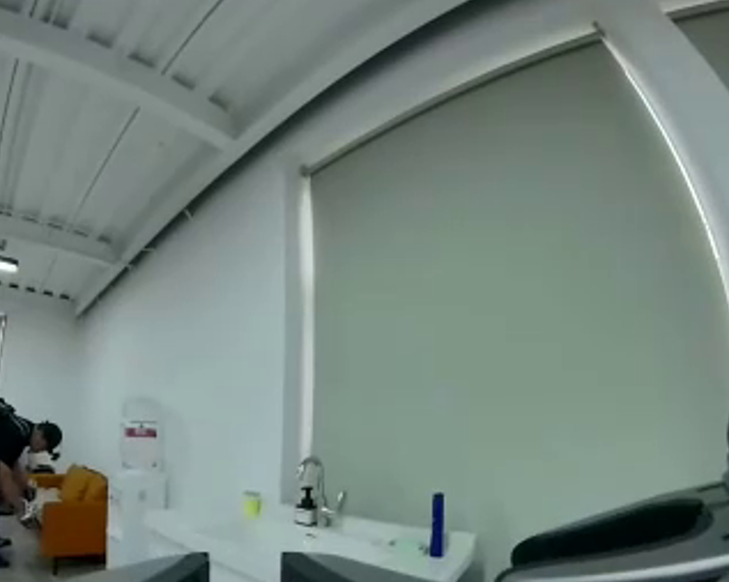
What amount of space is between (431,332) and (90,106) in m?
2.213

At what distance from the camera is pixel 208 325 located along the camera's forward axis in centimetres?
192.1

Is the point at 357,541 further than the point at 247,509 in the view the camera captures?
No

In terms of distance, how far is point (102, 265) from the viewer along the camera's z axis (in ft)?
9.933

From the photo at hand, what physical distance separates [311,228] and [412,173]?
59.3 cm

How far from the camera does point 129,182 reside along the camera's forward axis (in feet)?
7.461

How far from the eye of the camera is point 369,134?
1.857 meters

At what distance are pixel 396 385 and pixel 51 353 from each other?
4.182 metres

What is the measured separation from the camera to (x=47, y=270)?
291.4 centimetres

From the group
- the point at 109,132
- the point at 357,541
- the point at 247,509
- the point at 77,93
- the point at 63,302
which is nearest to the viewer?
the point at 357,541

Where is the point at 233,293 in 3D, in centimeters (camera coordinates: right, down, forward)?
(-71.8, -0.8, 186.8)

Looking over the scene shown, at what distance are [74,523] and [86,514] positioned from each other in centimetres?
11.2

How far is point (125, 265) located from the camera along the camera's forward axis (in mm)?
2923

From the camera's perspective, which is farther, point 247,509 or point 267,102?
point 267,102

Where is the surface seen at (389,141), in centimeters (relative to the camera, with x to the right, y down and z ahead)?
(14.6, -73.8, 179.9)

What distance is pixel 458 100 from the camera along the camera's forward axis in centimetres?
165.0

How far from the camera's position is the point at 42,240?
2.317 metres

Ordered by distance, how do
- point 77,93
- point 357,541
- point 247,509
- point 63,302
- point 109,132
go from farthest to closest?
point 63,302 > point 109,132 > point 77,93 > point 247,509 > point 357,541

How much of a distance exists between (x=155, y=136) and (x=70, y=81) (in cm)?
63.4

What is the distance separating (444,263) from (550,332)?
0.466m

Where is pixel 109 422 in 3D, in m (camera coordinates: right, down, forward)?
(-2.357, 1.160, 2.487)

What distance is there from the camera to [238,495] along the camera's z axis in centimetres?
136.3

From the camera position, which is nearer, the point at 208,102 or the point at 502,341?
the point at 502,341
